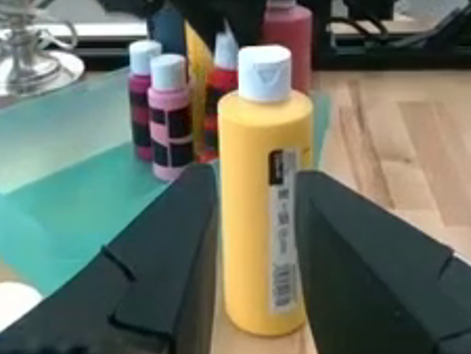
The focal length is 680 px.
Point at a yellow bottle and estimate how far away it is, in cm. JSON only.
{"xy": [264, 116], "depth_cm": 34.4}
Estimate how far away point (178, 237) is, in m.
0.079
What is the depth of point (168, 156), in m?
0.522
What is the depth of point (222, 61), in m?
0.496
